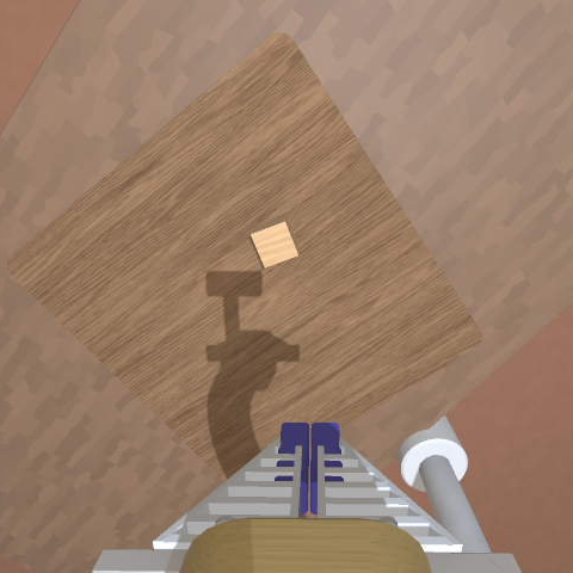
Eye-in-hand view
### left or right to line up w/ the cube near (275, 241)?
left

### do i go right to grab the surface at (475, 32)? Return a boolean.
true

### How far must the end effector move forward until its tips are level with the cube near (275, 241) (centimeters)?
28.1 centimeters

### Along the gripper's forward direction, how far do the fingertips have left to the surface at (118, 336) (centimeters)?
31.5 centimeters

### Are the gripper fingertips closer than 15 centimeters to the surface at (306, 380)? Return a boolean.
false

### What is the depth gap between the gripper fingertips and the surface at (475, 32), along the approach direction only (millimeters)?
326 millimeters

